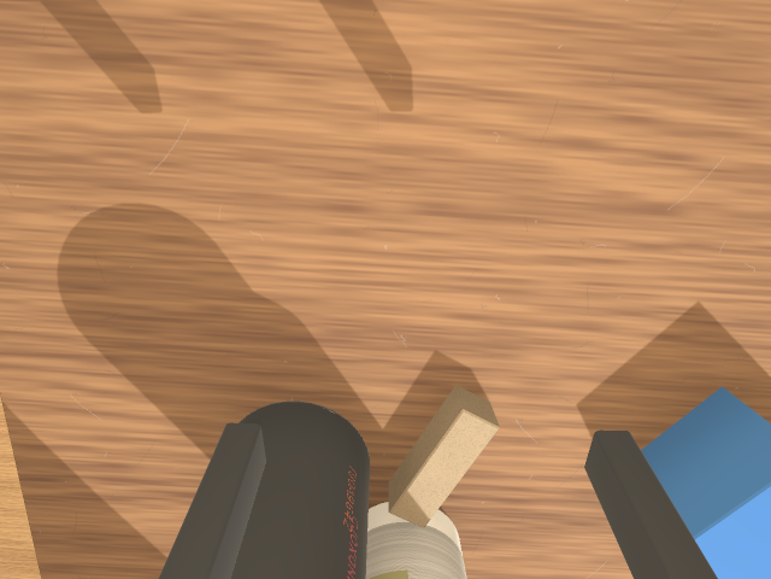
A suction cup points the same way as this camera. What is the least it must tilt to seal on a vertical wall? approx. 71 degrees
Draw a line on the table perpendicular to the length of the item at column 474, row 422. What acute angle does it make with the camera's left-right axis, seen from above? approx. 30 degrees
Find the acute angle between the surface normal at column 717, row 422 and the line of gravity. approx. 90 degrees
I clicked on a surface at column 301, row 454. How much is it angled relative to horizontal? approx. 90 degrees
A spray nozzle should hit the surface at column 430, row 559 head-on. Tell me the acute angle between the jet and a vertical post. approx. 90 degrees
